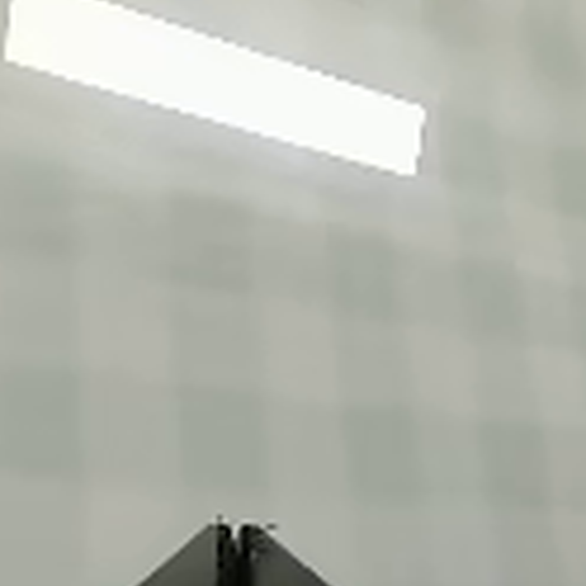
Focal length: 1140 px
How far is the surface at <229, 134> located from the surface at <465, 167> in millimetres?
136 mm.
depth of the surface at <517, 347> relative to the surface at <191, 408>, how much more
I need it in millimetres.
119 mm.
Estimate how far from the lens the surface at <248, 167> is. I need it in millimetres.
472 mm.
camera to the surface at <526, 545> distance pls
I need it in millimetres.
492 mm.
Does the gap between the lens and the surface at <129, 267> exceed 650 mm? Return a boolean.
False
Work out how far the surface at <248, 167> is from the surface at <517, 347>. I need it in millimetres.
157 mm.
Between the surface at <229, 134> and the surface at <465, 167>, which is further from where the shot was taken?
The surface at <465, 167>.
